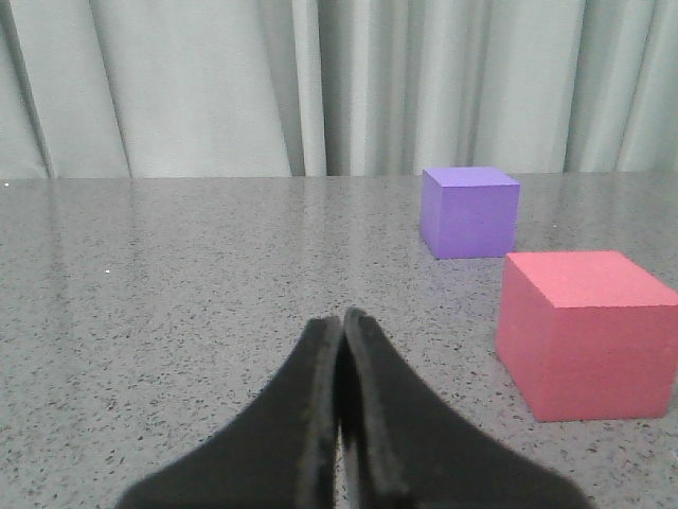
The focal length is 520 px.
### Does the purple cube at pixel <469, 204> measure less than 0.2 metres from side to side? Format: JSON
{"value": true}

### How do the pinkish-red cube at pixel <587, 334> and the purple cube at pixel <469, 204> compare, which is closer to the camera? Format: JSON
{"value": "pinkish-red cube"}

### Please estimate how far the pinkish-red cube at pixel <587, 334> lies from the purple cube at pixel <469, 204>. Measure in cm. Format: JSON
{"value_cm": 18.4}

